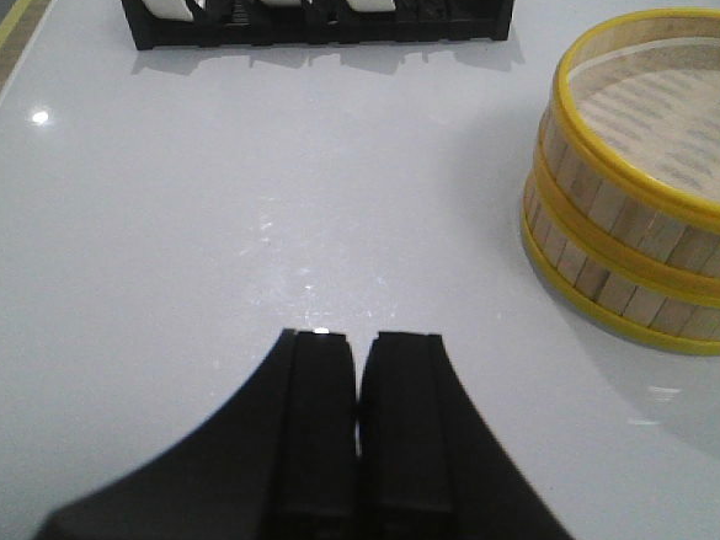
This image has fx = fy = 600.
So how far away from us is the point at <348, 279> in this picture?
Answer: 17.7 in
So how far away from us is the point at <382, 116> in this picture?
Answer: 22.4 in
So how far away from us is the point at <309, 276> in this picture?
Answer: 17.8 in
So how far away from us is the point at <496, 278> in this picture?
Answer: 17.8 in
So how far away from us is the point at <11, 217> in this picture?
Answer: 19.6 in
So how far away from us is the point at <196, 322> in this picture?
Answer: 17.0 in
